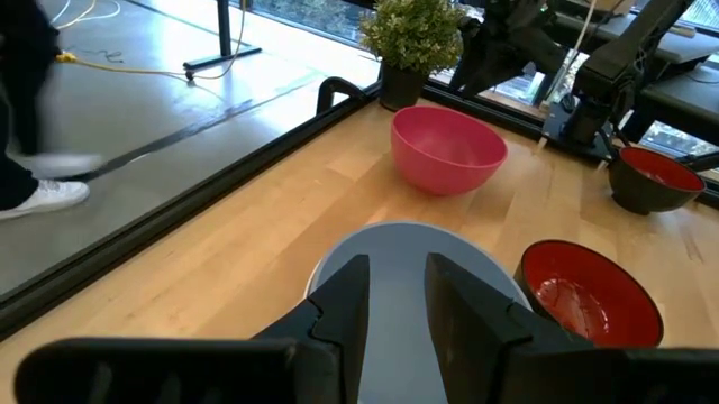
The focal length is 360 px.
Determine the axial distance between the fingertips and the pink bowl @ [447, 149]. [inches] 16.6 inches
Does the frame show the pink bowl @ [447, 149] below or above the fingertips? above
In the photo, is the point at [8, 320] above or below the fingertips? below
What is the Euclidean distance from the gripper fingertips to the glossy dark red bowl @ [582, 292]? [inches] 12.0 inches
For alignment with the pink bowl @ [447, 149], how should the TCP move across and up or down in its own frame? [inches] 4.3 inches to the right, 1.8 inches down
